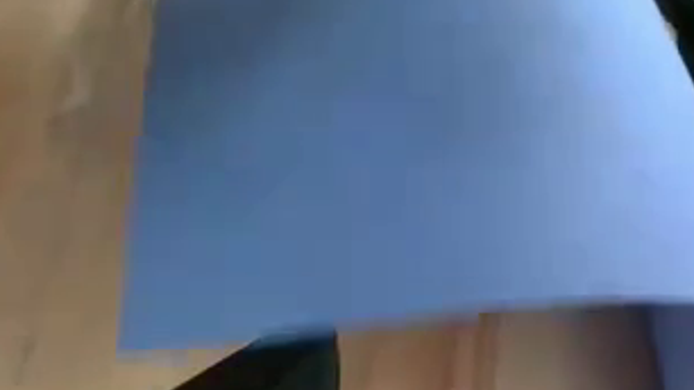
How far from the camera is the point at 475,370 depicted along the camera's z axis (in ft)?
0.683

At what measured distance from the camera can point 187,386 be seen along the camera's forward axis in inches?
3.06

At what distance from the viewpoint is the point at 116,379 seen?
0.477 feet

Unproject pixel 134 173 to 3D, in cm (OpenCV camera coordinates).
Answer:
(-4.1, -0.4, 15.6)

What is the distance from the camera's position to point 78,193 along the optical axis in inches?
5.88

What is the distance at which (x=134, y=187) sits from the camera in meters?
0.154

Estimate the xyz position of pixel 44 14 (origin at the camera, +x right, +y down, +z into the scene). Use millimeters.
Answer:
(-57, -35, 154)

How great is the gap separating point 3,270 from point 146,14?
0.062 meters

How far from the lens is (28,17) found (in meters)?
0.152

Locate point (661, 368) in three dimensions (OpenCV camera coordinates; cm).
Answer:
(12.3, 6.8, 27.2)

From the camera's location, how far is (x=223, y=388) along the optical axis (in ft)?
0.251

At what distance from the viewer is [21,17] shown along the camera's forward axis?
0.151 meters

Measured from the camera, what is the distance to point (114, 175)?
0.154 m
